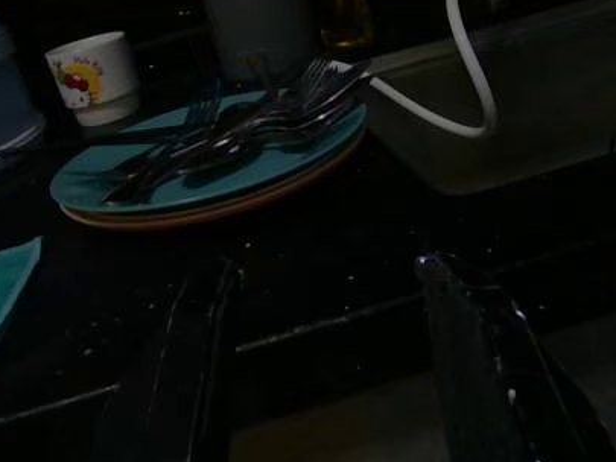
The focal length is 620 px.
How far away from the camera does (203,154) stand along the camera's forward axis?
414 mm

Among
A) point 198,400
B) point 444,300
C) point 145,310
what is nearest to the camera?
point 198,400

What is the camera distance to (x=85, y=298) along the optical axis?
32.4 centimetres

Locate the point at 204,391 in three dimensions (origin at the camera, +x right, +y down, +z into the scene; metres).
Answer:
(-0.012, 0.019, 0.074)

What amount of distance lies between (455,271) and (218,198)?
251mm

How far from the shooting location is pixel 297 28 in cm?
64.0

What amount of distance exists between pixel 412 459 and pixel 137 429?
30.3 cm

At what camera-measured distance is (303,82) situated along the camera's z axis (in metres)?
0.450

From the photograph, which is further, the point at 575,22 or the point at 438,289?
the point at 575,22

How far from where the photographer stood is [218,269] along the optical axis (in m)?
0.098

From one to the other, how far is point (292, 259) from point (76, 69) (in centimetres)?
39.6

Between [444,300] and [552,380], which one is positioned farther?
[444,300]

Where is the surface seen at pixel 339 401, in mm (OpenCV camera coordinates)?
(14, 77, 285)

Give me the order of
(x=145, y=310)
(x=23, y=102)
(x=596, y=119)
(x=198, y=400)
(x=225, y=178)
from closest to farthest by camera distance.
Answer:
(x=198, y=400)
(x=145, y=310)
(x=225, y=178)
(x=23, y=102)
(x=596, y=119)

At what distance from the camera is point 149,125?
49.3cm

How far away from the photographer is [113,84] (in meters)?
0.611

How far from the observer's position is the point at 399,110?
70.0 cm

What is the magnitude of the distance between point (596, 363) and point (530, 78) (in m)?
0.475

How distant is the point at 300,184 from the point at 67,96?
0.374 m

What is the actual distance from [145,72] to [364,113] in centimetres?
41.8

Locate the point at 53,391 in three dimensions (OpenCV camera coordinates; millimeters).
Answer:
(-107, 67, 260)

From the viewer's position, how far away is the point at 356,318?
0.267 metres

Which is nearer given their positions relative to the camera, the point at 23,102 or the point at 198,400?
the point at 198,400
